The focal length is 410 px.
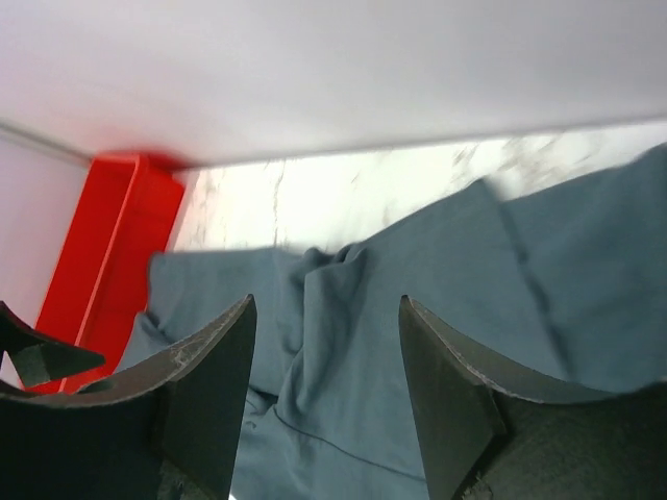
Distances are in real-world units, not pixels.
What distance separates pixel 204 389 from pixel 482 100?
0.748ft

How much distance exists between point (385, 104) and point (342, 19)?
85 millimetres

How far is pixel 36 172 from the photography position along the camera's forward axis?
2.396 feet

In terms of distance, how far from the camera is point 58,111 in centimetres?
51.9

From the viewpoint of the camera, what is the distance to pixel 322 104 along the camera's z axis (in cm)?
30.4

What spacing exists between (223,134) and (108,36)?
162mm

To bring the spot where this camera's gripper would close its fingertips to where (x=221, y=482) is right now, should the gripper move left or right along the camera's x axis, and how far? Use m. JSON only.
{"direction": "left", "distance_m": 0.026}

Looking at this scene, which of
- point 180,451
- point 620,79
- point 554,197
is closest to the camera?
point 180,451

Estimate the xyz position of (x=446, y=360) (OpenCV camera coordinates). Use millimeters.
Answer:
(25, 24, 90)

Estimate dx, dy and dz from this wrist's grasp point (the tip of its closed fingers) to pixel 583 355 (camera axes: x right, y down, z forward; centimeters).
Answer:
(13.1, 3.3, 5.9)

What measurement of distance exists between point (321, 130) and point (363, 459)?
0.863ft

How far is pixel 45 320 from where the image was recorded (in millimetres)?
747

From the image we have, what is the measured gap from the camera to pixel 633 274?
0.660 ft

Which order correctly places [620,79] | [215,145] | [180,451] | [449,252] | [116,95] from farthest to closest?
[215,145]
[116,95]
[449,252]
[620,79]
[180,451]

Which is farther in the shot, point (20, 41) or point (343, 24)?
point (20, 41)

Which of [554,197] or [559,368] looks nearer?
[559,368]

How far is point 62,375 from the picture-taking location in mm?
441

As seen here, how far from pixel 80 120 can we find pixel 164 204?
0.487 ft

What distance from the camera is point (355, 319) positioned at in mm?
317

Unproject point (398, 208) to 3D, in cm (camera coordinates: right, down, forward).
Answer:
(5.2, -3.3, 31.8)

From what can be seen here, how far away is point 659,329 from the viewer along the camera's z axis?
7.44 inches

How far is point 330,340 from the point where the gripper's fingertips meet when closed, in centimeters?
18.3

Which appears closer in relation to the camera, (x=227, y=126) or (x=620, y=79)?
(x=620, y=79)

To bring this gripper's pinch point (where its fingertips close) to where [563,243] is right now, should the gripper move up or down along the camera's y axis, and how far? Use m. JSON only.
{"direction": "up", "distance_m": 0.025}

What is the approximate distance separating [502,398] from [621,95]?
0.212m

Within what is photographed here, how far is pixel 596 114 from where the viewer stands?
0.736ft

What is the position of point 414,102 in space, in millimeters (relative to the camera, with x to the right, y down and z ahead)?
(54, -97, 266)
